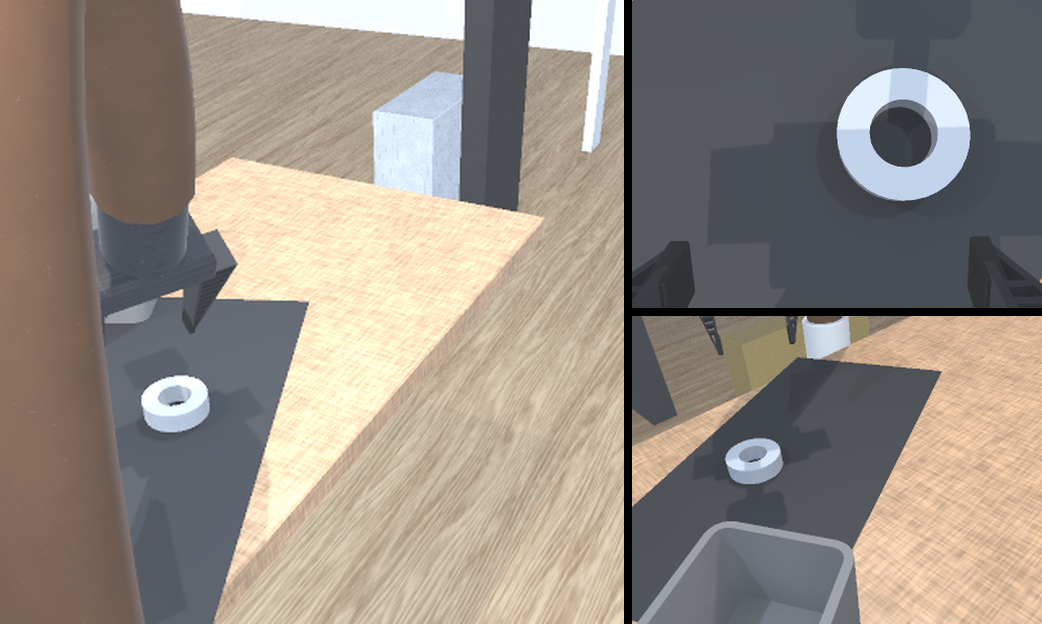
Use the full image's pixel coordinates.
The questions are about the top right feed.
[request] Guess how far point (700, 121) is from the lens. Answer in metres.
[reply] The depth of point (700, 121) is 0.274 metres.
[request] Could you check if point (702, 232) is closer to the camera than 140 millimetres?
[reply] nope
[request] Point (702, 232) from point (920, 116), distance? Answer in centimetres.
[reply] A string stretched from point (702, 232) to point (920, 116) would measure 12.1 centimetres.
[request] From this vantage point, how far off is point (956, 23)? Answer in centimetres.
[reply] The range from the camera to point (956, 23) is 27.7 centimetres.
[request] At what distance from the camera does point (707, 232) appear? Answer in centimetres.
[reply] Relative to the camera, point (707, 232) sits at a depth of 26.8 centimetres.
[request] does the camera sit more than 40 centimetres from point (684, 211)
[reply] nope
